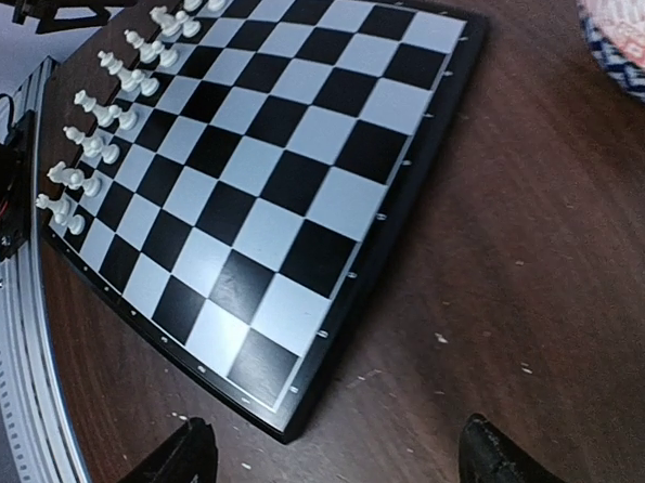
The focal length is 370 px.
Q: distance between the spot at pixel (307, 466) and the spot at pixel (604, 161)?
A. 9.4 inches B. 18.2 inches
A.
Let me know the depth of the spot at pixel (115, 285).
A. 4.0 inches B. 8.7 inches
B.
Depth comparison between the spot at pixel (604, 161) and the spot at pixel (163, 475): which is farther?
A. the spot at pixel (604, 161) B. the spot at pixel (163, 475)
A.
